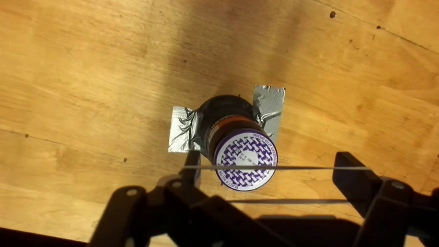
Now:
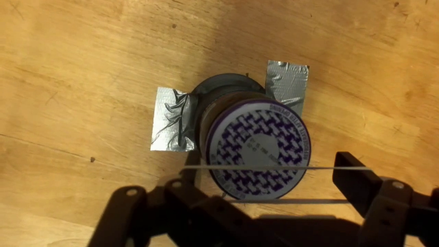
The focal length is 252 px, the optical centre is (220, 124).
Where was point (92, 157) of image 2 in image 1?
[125, 158]
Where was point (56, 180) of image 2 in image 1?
[98, 175]
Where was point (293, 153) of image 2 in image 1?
[267, 161]
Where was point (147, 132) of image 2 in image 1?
[165, 139]
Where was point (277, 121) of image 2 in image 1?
[257, 143]
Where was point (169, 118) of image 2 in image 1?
[182, 129]
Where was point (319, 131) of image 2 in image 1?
[293, 136]
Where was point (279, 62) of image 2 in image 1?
[263, 86]
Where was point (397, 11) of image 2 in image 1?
[351, 46]
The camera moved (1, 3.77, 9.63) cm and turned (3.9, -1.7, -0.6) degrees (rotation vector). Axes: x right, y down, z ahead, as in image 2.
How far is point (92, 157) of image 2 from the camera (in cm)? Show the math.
Match in image 1: (125, 158)
Lens distortion: small
Without the rotation = (125, 158) rotated by (-3.9, 1.7, 0.6) degrees = (132, 174)
Disparity in x = 132 - 92 = 40 px
Pixels from centre = 132 - 220 = -88 px
Depth = (focal length * move right - pixels from centre * move ahead) / disparity = (252 * 1 - (-88) * 9.63) / 40 = (252 - (-847.44)) / 40 = 1099.44 / 40 = 27.5 cm
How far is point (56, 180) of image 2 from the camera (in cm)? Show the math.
Match in image 1: (98, 175)
Lens distortion: small
Without the rotation = (98, 175) rotated by (-3.9, 1.7, 0.6) degrees = (105, 191)
Disparity in x = 105 - 56 = 49 px
Pixels from centre = 105 - 220 = -115 px
Depth = (focal length * move right - pixels from centre * move ahead) / disparity = (252 * 1 - (-115) * 9.63) / 49 = (252 - (-1107.45)) / 49 = 1359.45 / 49 = 27.7 cm
